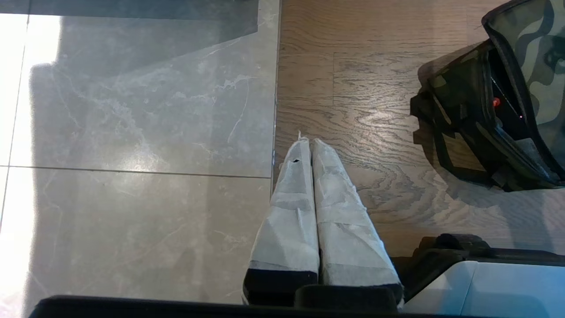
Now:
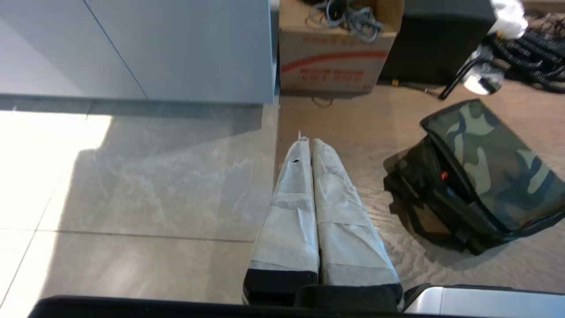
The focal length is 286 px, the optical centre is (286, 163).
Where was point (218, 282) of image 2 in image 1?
[217, 221]
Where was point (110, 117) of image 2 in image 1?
[59, 18]
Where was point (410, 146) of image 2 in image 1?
[453, 55]
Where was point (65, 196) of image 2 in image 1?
[30, 127]
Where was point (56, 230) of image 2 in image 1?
[32, 166]
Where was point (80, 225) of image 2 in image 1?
[57, 160]
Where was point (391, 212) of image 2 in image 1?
[414, 141]
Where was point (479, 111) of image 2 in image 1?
out of view
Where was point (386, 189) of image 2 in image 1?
[412, 113]
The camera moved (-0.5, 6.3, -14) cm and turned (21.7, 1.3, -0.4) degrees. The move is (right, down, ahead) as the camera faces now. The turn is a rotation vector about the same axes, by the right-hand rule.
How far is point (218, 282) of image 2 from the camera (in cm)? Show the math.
Same point in image 1: (217, 221)
Lens distortion: small
Corrected for the turn = (217, 221) rotated by (-21.7, -1.3, 0.4) degrees = (197, 350)
Parallax in y = 350 - 282 = 68 px
Pixels from centre = 350 - 163 = 187 px
Depth = (focal length · move down - pixels from centre · move ahead) / parallax = (286 · 6.3 - 187 · (-14)) / 68 = (1801.8 - (-2618)) / 68 = 4419.8 / 68 = 65.0 cm
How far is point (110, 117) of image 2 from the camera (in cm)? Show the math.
Same point in image 1: (59, 18)
Lens distortion: small
Corrected for the turn = (59, 18) rotated by (-21.7, -1.3, 0.4) degrees = (74, 134)
Parallax in x = 74 - 110 = -36 px
Pixels from centre = 74 - 286 = -212 px
Depth = (focal length · move right - pixels from centre · move ahead) / parallax = (286 · (-0.5) - (-212) · (-14)) / (-36) = (-143 - 2968) / (-36) = -3111 / (-36) = 86.4 cm
